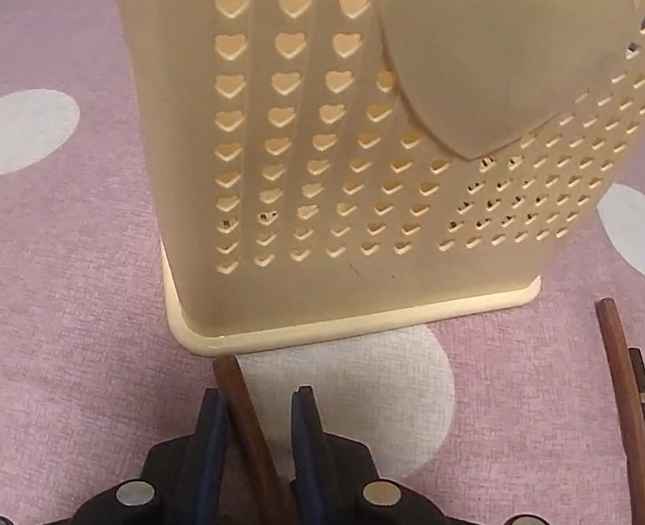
(1) Does the camera see the point at x=587, y=302 at a greater distance than the thin brown chopstick at pixel x=251, y=430? Return a boolean.
Solution: True
(2) How far away does the holder at pixel x=377, y=67 sit from the point where this was shot? (Unit: inches)
Solution: 3.1 inches
(3) So how far away from us is the point at x=11, y=34 in this picture? (Unit: inches)
Solution: 10.0 inches
(4) Checking: how far is the point at x=213, y=36 from my camera right now? (Unit: inches)
Solution: 2.6 inches
(5) Tell me the distance from the viewpoint to the point at x=310, y=57. (Unit: inches)
Solution: 2.9 inches
